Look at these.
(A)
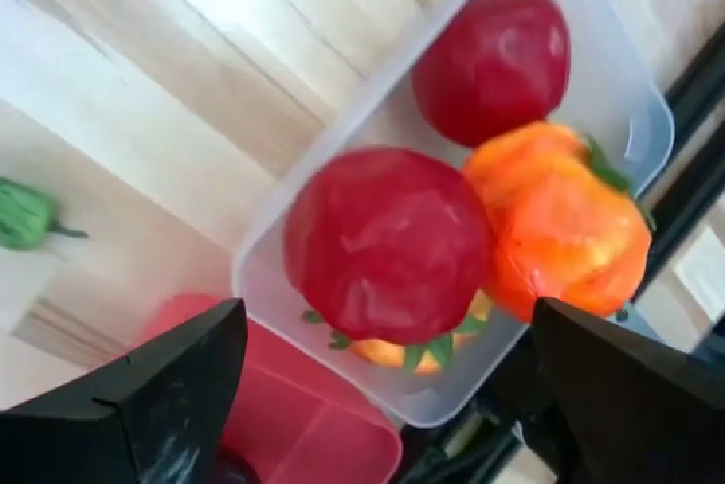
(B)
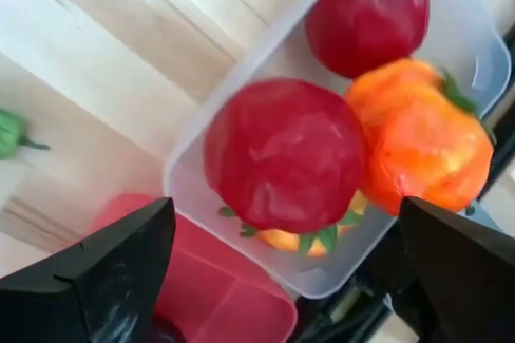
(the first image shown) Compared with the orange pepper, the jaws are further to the left in the image.
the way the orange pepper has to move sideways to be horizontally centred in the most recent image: left.
